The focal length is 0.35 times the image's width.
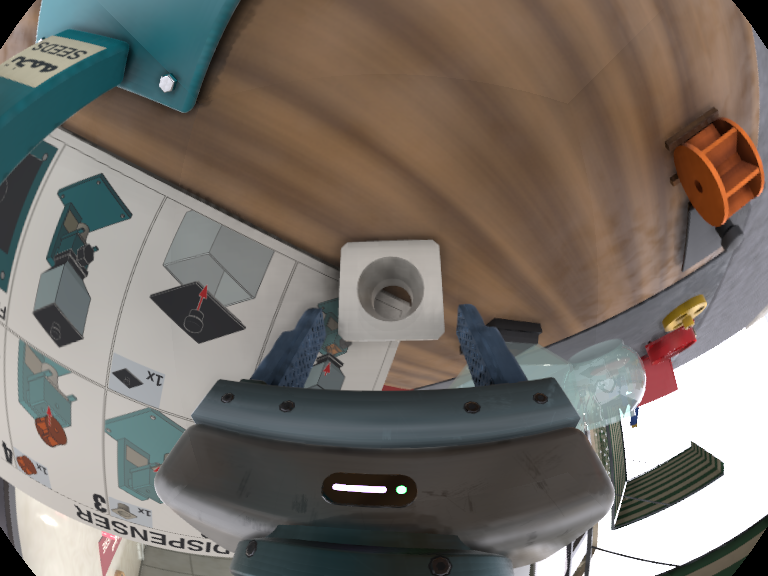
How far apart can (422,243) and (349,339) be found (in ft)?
0.25

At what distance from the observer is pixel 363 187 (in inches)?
5.61

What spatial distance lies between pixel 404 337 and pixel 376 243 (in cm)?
6.3

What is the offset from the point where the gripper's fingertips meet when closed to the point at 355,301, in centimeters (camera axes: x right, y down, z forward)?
(-2.1, -1.2, 0.4)

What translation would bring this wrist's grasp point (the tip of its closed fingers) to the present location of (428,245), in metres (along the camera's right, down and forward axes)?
(0.025, -0.047, 0.011)

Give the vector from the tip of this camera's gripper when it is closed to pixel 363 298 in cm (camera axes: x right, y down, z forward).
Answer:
(-1.7, -1.3, 1.8)

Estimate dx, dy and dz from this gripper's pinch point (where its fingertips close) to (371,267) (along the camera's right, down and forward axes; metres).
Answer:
(-0.012, -0.033, 0.016)

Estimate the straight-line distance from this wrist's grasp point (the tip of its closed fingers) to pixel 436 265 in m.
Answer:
0.05

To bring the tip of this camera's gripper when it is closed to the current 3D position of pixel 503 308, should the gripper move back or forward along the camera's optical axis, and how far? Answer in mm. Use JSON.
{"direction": "forward", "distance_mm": 89}

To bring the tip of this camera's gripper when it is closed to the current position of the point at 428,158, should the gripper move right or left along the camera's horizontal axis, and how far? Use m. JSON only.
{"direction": "right", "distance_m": 0.019}

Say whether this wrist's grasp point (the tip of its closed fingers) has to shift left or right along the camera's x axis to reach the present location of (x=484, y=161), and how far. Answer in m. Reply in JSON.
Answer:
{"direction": "right", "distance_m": 0.049}

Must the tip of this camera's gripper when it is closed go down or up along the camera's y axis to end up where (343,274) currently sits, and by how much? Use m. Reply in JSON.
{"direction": "up", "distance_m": 0.029}

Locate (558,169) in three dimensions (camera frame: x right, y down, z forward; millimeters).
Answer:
(99, -67, 122)

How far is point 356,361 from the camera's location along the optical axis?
0.21 metres

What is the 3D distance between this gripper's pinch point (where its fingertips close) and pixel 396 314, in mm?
68

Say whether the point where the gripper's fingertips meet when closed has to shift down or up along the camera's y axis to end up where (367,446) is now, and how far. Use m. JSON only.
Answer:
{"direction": "down", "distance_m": 0.018}

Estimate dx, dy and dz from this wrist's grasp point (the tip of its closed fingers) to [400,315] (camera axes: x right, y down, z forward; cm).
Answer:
(1.1, 0.4, 7.0)

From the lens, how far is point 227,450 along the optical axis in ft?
0.17

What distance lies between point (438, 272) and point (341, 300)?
0.06 m

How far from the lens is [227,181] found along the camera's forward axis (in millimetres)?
133
